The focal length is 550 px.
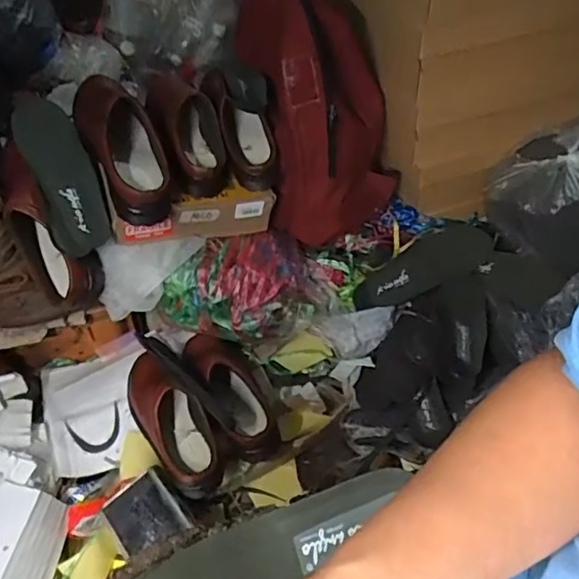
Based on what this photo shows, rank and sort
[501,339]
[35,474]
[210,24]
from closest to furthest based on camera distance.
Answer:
[35,474], [501,339], [210,24]

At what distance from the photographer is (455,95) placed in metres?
0.939

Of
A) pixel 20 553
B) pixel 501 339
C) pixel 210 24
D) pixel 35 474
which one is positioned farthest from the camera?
pixel 210 24

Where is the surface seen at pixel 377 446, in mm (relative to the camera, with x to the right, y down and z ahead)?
(144, 258, 910)

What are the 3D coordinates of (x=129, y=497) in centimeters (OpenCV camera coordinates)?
(-22.8, 29.6, 78.9)

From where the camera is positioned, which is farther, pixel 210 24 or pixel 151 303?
pixel 210 24

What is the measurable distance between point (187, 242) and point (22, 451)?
40.9 cm

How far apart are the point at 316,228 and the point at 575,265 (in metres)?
0.455

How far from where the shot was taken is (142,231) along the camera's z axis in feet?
2.811

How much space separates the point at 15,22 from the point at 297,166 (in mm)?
589

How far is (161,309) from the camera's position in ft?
3.049

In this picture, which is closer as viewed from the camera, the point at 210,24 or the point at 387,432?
the point at 387,432

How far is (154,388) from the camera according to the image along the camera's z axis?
0.847m

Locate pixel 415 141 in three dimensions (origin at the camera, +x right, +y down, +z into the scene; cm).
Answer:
(20.7, -24.3, 90.9)

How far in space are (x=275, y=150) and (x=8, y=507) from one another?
2.175ft

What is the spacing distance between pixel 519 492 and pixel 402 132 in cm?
75.7

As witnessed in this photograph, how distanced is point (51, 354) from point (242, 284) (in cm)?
38.3

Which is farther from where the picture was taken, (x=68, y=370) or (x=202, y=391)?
(x=68, y=370)

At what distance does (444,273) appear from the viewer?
1.032 meters

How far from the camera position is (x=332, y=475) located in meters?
0.957

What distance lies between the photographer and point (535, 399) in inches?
12.64

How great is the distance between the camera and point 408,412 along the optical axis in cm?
88.8

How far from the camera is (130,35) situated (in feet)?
3.794
